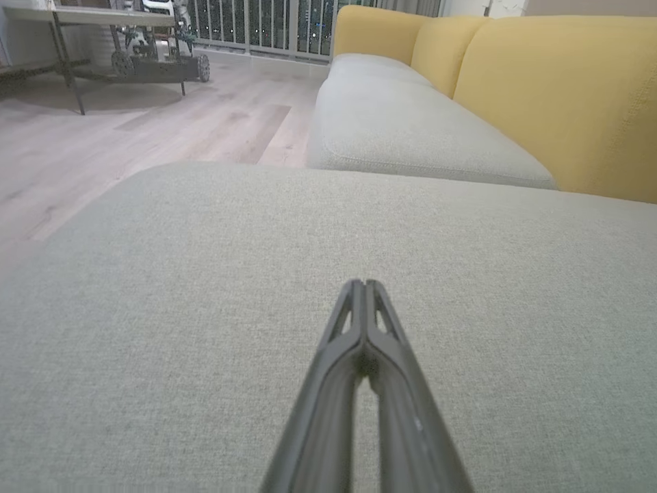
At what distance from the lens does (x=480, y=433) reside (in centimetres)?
18.8

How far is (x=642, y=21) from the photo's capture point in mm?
610

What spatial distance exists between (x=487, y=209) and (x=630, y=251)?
168 millimetres

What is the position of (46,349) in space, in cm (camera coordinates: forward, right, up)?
(22.0, -17.9, -6.6)

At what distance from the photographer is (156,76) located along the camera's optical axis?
252.2cm

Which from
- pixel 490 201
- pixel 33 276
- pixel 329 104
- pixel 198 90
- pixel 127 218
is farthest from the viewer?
pixel 198 90

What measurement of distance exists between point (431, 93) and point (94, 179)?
4.239 feet

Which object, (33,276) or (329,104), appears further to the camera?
(329,104)

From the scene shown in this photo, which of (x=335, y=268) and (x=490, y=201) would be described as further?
(x=490, y=201)

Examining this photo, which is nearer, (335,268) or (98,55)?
(335,268)

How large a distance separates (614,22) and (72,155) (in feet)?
6.01

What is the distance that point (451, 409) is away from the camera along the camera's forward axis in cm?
19.8

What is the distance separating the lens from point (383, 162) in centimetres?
67.8

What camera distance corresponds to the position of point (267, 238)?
1.058 ft

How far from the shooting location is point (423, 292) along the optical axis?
0.896 ft

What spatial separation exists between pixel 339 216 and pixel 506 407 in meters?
0.24

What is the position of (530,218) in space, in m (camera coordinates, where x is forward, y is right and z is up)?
(0.396, 0.254, 0.036)

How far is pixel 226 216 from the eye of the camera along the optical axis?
357mm

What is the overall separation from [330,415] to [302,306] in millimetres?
194

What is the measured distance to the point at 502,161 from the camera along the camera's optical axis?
723 mm

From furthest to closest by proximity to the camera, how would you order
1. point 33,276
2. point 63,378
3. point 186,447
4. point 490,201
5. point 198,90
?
point 198,90 > point 490,201 > point 33,276 > point 63,378 > point 186,447

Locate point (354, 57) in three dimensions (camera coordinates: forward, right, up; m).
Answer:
(2.339, 0.187, 1.306)

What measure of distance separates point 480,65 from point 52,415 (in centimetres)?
163.9
